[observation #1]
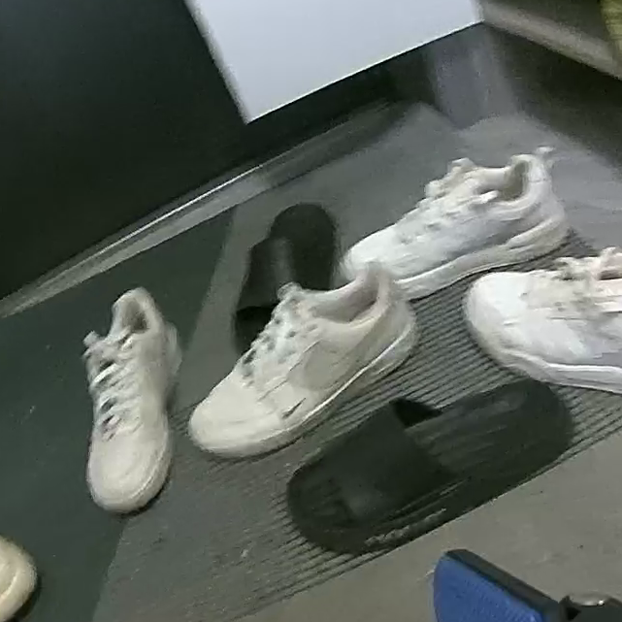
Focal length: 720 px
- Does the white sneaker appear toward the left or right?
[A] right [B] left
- [B] left
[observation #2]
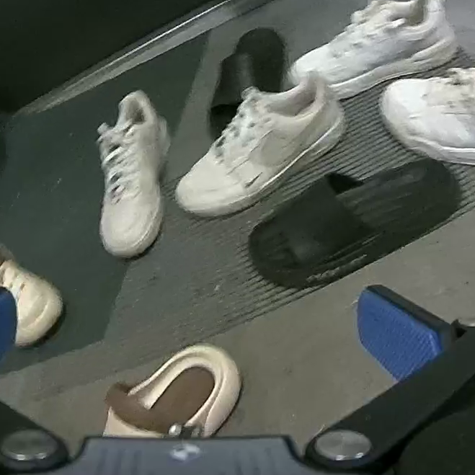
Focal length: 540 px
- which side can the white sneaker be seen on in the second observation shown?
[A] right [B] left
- [B] left
